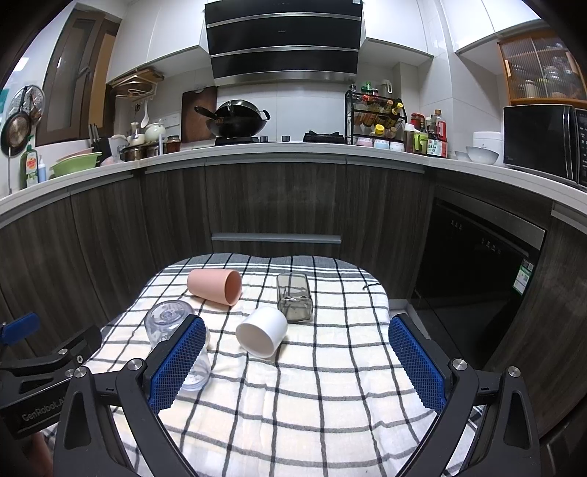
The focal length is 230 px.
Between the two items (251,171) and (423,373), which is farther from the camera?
(251,171)

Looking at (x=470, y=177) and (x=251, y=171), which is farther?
(x=251, y=171)

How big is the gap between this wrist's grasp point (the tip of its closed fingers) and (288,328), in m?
0.29

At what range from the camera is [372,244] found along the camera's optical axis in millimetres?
988

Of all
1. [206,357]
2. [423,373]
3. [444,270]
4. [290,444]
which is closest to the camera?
[423,373]

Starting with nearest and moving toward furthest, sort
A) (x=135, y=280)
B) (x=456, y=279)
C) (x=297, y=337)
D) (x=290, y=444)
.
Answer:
1. (x=290, y=444)
2. (x=297, y=337)
3. (x=456, y=279)
4. (x=135, y=280)

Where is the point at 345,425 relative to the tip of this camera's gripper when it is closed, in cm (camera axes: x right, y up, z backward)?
(5.9, -18.0, -8.9)

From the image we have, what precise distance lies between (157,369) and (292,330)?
0.35m

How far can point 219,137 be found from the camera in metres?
1.05

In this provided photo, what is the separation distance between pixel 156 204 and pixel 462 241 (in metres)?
1.32

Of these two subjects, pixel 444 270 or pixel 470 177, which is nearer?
pixel 470 177

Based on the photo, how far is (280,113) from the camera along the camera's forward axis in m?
1.25

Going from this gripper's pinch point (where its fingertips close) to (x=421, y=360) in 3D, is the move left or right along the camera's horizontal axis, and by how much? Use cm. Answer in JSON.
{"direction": "right", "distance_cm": 4.8}

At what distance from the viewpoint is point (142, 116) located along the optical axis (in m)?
1.13

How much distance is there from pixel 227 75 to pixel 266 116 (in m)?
0.48

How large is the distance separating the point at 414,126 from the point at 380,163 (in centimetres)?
51.4

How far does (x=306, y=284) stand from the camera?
1.533ft

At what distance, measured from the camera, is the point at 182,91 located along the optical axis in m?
1.14

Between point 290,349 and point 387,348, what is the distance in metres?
0.17

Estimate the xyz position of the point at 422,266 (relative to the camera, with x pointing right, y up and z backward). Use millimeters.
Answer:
(601, -70, -964)

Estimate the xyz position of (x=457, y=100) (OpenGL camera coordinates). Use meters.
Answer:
(0.782, 0.742, -0.703)

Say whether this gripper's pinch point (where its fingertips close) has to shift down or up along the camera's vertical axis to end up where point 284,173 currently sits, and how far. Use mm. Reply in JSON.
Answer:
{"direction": "up", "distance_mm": 357}

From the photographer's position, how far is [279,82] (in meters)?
1.16

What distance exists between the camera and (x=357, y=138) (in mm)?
1091

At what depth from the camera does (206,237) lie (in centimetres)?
100.5

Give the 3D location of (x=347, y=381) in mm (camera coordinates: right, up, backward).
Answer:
(73, -188, -286)

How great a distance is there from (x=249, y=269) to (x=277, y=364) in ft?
1.05
